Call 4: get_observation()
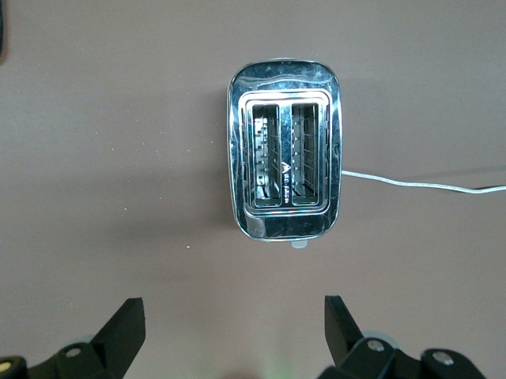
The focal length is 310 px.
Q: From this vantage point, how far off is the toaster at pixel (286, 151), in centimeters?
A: Approximately 41.1 centimetres
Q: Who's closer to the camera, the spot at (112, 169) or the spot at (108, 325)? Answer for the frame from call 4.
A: The spot at (108, 325)
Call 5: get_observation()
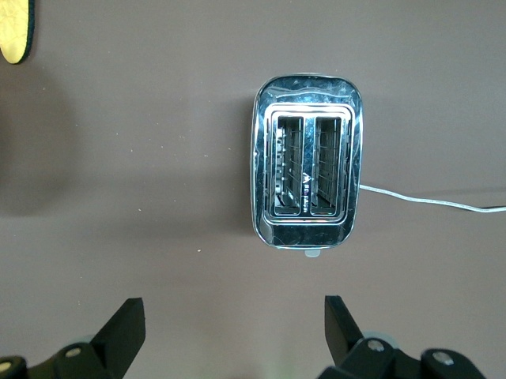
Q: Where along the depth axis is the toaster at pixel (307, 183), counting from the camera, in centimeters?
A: Approximately 43.1 centimetres
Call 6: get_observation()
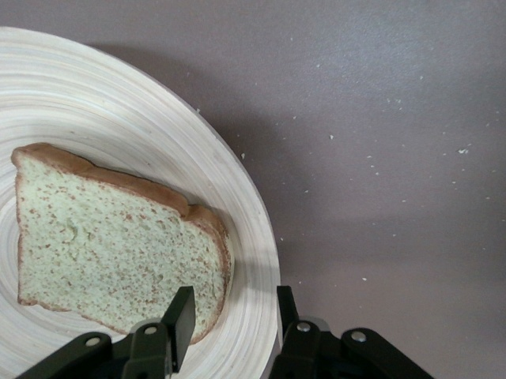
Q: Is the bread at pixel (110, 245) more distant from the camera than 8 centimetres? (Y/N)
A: Y
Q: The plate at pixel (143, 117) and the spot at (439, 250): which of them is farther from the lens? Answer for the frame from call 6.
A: The spot at (439, 250)
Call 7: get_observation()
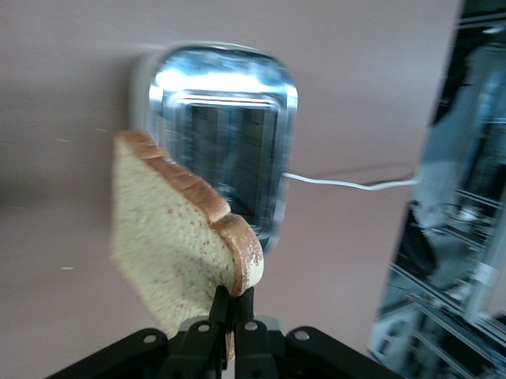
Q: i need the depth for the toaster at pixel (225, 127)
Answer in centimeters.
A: Approximately 31.8 centimetres
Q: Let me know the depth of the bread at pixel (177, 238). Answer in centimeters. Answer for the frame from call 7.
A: Approximately 17.9 centimetres
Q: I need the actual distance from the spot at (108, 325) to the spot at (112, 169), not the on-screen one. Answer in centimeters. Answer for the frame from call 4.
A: Approximately 51.4 centimetres
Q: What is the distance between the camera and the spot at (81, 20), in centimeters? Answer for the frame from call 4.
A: Approximately 53.9 centimetres
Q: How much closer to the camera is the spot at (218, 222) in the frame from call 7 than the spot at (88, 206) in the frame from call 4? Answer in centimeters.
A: 44.3 centimetres
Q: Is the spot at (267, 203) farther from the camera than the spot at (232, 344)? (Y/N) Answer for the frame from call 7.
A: Y
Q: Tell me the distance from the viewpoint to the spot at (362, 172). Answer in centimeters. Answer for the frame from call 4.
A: Approximately 60.4 centimetres
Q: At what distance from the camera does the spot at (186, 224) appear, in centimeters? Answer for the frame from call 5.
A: Approximately 62.2 centimetres
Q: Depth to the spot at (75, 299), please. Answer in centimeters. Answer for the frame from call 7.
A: Approximately 48.1 centimetres
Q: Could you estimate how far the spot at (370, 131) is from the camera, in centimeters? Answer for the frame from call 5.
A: Approximately 59.9 centimetres
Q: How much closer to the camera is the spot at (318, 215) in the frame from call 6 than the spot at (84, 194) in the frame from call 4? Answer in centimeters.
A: 38.6 centimetres
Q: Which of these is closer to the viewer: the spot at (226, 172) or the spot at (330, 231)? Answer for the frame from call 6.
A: The spot at (226, 172)
